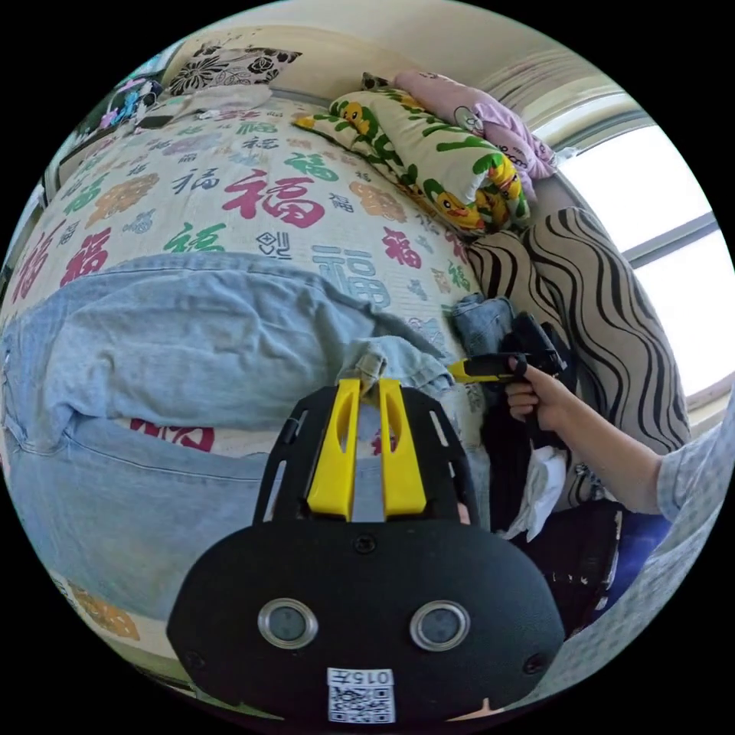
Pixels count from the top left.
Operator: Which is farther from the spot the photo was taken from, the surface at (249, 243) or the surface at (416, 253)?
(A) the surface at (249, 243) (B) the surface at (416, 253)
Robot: (B) the surface at (416, 253)
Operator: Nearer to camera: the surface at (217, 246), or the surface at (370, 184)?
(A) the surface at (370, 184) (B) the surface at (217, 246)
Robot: (B) the surface at (217, 246)
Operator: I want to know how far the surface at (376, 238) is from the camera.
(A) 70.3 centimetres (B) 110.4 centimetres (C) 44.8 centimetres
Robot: (C) 44.8 centimetres
